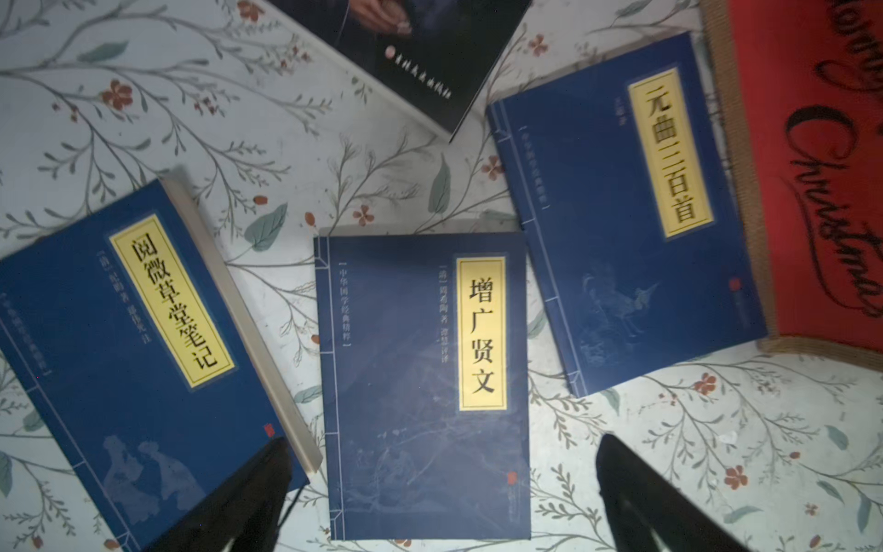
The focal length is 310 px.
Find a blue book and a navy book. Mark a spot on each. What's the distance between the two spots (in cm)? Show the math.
Blue book: pixel (623, 198), depth ≈ 19.4 cm
Navy book: pixel (136, 353), depth ≈ 18.0 cm
Difference across the image ≈ 30.5 cm
Depth difference = 19.4 - 18.0 = 1.4 cm
Distance = sqrt(difference across the image^2 + depth difference^2) = sqrt(30.5^2 + 1.4^2) = 30.5 cm
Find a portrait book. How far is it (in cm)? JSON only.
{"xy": [421, 50], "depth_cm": 17.3}
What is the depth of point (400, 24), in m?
0.172
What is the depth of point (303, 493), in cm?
20.7
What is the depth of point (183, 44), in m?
0.179
